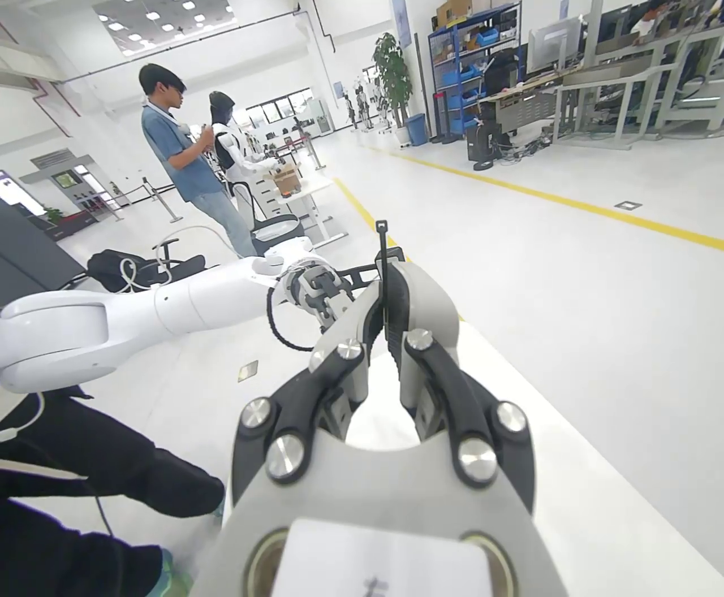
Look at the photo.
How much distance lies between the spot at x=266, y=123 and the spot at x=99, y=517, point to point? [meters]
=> 6.897 m
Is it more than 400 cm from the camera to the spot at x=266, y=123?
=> Yes
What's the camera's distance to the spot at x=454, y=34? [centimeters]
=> 361.8 cm
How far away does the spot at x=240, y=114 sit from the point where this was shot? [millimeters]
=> 5696 mm
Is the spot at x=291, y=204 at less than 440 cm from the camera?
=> Yes
